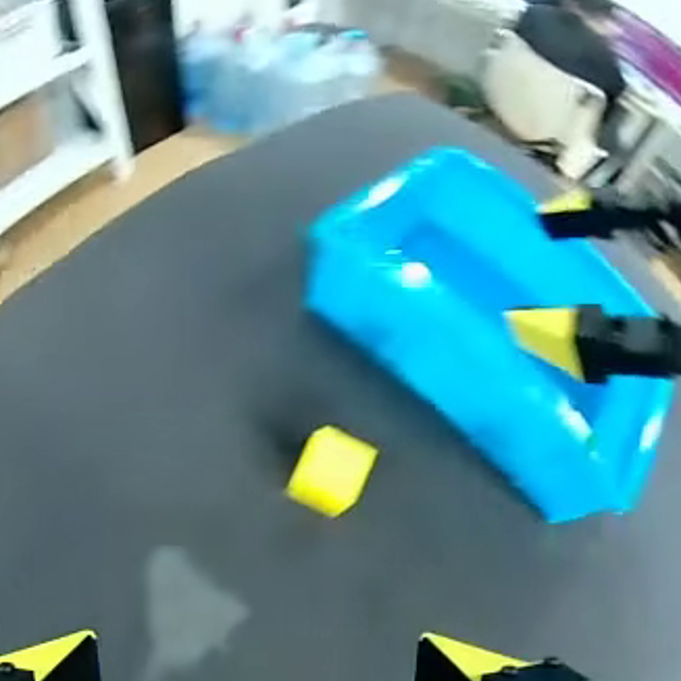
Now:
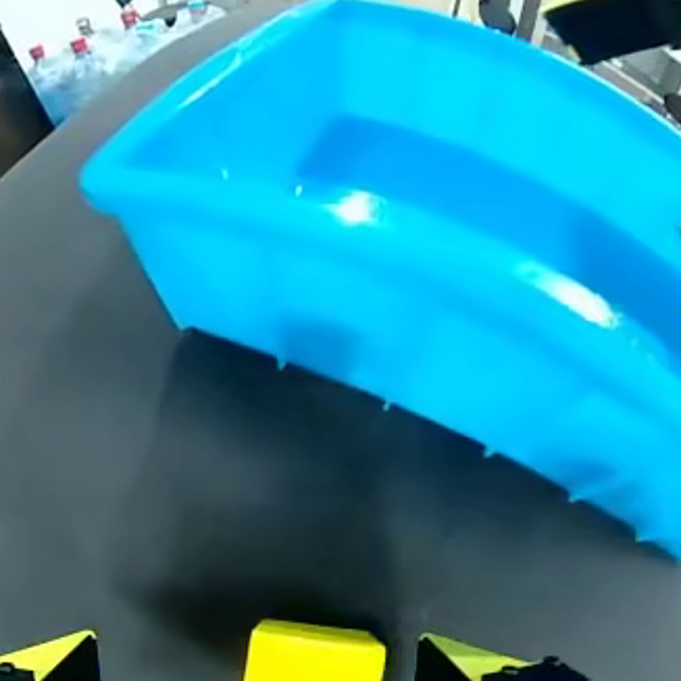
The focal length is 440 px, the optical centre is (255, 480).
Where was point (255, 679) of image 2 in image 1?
[316, 448]
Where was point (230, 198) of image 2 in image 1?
[366, 265]
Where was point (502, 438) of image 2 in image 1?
[445, 401]
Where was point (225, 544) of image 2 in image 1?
[303, 409]
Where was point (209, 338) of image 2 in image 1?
[323, 320]
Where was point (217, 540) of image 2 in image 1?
[299, 406]
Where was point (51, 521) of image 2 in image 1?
[210, 373]
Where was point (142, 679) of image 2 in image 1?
[239, 462]
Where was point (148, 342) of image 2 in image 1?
[287, 307]
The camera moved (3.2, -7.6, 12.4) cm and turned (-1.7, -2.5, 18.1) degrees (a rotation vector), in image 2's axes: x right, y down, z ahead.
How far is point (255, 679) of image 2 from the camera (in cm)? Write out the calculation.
Match in image 1: (316, 448)
Lens distortion: too large to triangulate
Estimated depth ≈ 9.0 cm
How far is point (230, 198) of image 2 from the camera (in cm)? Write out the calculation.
Match in image 1: (366, 265)
Lens distortion: too large to triangulate
Estimated depth ≈ 6.9 cm
